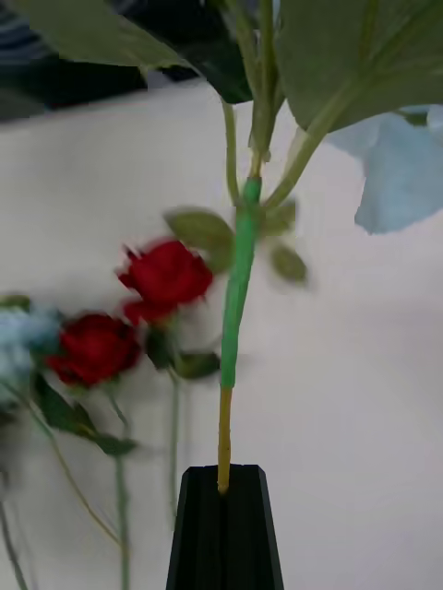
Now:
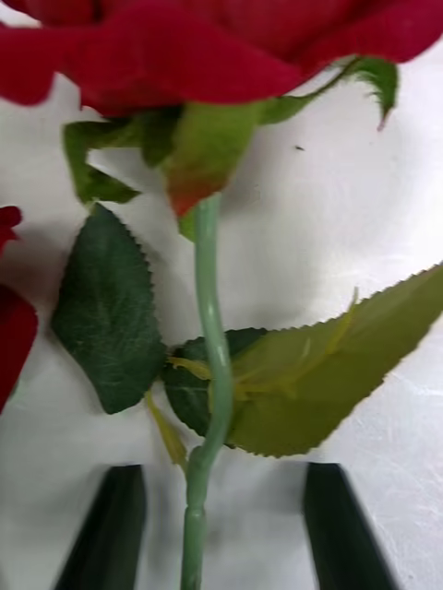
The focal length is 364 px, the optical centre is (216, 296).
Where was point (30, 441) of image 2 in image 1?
[138, 378]
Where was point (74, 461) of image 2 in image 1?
[149, 384]
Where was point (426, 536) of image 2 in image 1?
[243, 405]
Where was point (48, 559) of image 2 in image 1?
[142, 411]
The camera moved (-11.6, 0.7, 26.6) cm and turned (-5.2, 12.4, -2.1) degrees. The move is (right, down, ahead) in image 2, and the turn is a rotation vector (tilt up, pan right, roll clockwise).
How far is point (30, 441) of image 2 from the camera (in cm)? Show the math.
Match in image 1: (138, 378)
Lens distortion: small
Without the rotation = (138, 378) rotated by (5.2, -12.4, 2.1) degrees = (50, 344)
Parallax in y = 344 - 441 = -97 px
Pixels from centre = 344 - 296 = 48 px
Depth = (focal length * move down - pixels from centre * move ahead) / parallax = (364 * 0.7 - 48 * 26.6) / (-97) = (254.8 - 1276.8) / (-97) = -1022 / (-97) = 10.5 cm
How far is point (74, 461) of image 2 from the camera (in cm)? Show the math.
Match in image 1: (149, 384)
Lens distortion: small
Without the rotation = (149, 384) rotated by (5.2, -12.4, 2.1) degrees = (62, 350)
Parallax in y = 350 - 461 = -111 px
Pixels from centre = 350 - 296 = 54 px
Depth = (focal length * move down - pixels from centre * move ahead) / parallax = (364 * 0.7 - 54 * 26.6) / (-111) = (254.8 - 1436.4) / (-111) = -1181.6 / (-111) = 10.6 cm
